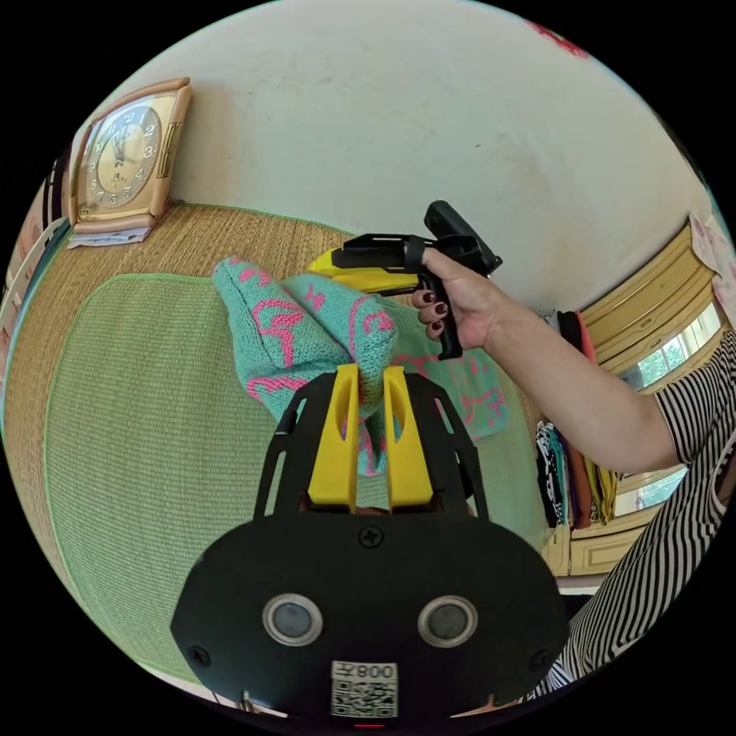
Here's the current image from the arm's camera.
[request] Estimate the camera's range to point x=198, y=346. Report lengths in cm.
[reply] 22.1 centimeters.
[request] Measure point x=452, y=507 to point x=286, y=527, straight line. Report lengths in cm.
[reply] 5.0 centimeters.
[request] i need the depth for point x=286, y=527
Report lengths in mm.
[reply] 48 millimeters.
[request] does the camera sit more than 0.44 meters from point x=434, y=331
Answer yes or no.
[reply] No.
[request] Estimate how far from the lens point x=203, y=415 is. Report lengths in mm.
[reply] 202 millimeters.
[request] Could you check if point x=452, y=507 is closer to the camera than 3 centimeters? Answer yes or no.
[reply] No.
